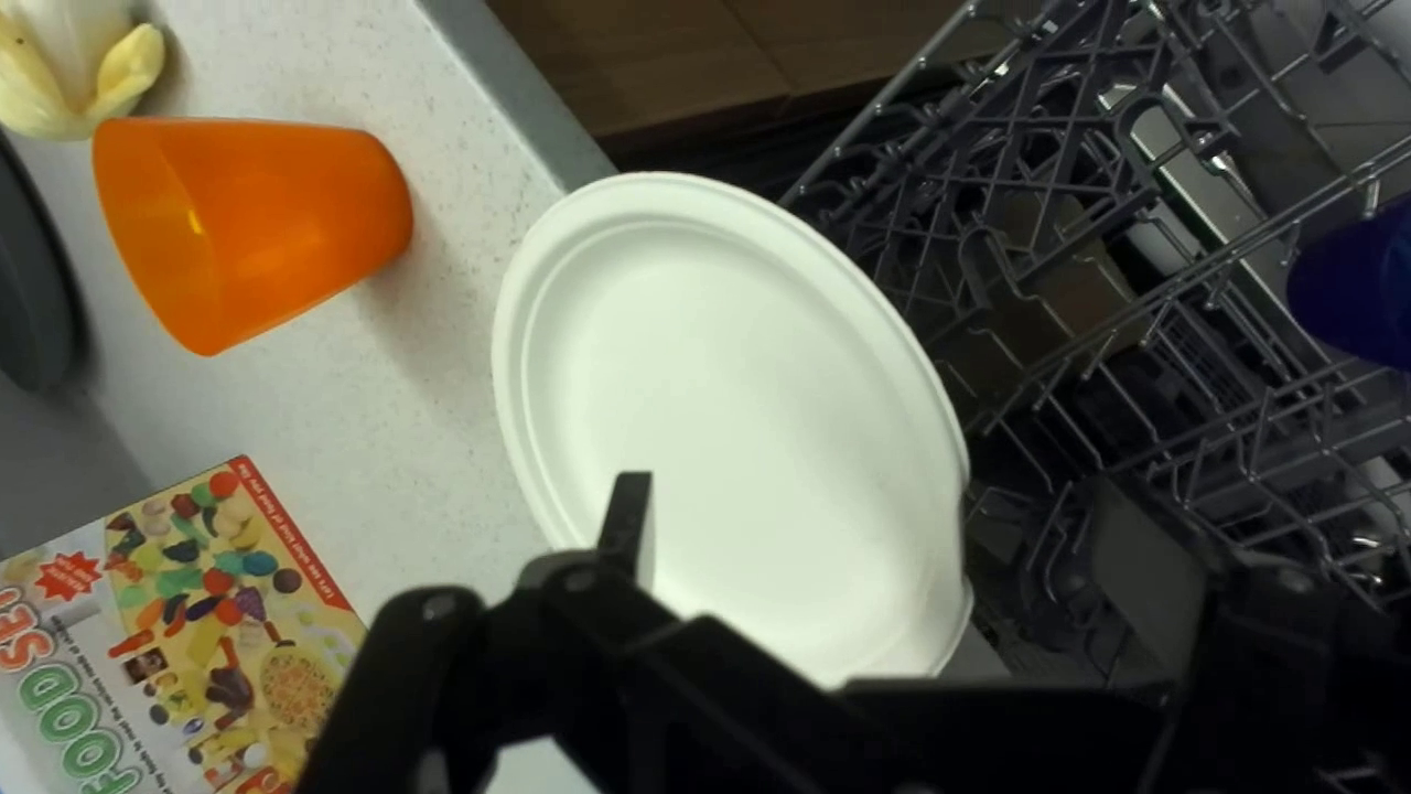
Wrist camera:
Q1. After the wrist spins the camera 360 degrees about its viewing axis, where does the play food box @ (183,630) appear, right or left?
A1. left

Q2. Cropping away the half of the image without the orange cup @ (257,207), which half would be kept, left or right?
A2. left

